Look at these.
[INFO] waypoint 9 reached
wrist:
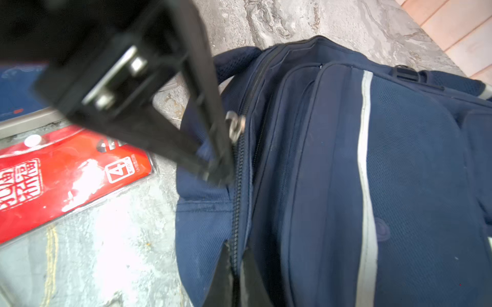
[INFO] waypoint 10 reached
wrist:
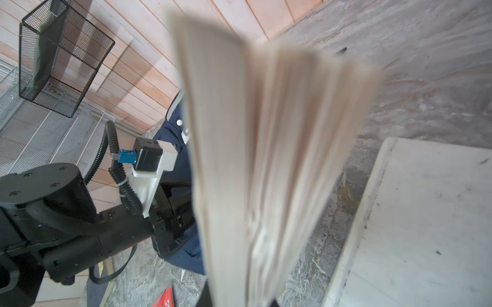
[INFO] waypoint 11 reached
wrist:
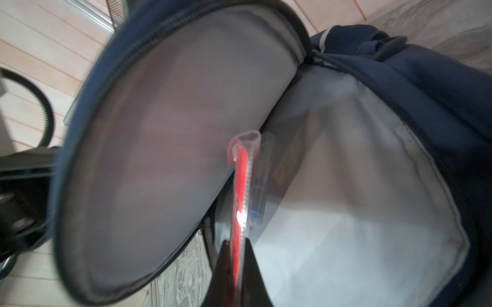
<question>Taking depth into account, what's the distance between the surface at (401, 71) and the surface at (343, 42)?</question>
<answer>4.0 in</answer>
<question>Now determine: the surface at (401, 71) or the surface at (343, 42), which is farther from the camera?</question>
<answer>the surface at (343, 42)</answer>
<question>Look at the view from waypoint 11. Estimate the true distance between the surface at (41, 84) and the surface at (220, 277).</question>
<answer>31.9 in</answer>
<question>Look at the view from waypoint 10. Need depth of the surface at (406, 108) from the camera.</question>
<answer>7.8 in</answer>
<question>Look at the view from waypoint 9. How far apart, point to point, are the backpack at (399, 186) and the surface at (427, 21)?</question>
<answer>17.9 in</answer>
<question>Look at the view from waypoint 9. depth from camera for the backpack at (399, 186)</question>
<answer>5.2 in</answer>
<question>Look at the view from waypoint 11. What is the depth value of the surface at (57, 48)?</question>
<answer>21.8 in</answer>
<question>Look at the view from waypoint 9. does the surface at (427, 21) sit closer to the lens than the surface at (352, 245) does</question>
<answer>no</answer>
